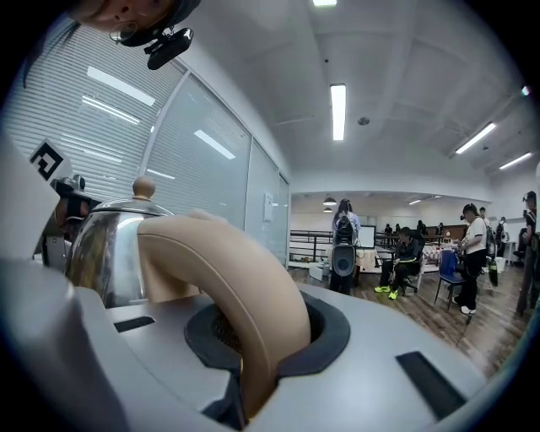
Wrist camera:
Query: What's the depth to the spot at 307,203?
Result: It's about 5.70 m away.
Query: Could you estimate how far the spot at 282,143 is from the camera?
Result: Roughly 2.78 m.
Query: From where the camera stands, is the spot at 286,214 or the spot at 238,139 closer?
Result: I'd say the spot at 238,139.
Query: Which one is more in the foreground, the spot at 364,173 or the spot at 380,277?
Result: The spot at 380,277.
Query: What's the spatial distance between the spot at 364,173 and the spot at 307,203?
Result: The distance is about 3.01 m.
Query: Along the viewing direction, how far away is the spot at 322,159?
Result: Maybe 3.29 m.
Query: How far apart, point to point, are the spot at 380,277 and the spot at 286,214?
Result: About 2.81 m, straight-line.
